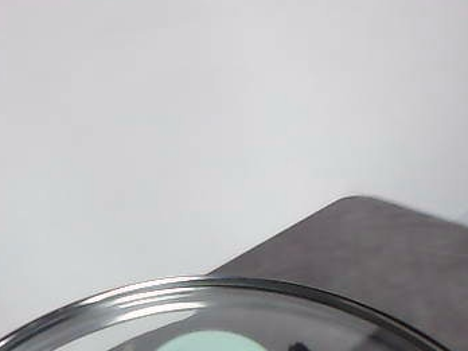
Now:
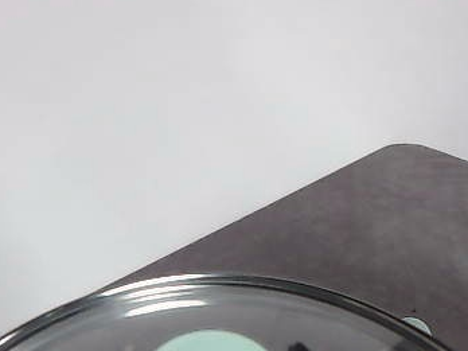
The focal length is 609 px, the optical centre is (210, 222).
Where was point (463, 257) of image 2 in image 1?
[420, 306]
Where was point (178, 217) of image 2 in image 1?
[136, 280]
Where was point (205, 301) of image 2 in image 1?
moved
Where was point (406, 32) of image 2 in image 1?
[352, 90]
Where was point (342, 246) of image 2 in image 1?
hidden
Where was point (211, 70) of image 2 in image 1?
[163, 134]
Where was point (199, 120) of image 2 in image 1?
[153, 183]
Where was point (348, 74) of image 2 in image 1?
[299, 132]
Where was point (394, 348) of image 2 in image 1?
moved
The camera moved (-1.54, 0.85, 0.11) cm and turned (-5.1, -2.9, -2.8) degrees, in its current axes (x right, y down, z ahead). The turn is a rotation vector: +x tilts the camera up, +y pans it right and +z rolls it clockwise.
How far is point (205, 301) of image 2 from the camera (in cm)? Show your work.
Match in image 1: it moved, so can't triangulate
Depth ≈ 17.4 cm
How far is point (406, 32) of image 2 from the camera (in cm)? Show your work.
Match in image 1: (352, 90)
Lens distortion: small
Without the rotation = (352, 90) rotated by (5.1, 2.9, 2.8) degrees = (397, 38)
Shift in x = 397 - 406 = -9 px, too small to triangulate
Depth ≈ 98.6 cm
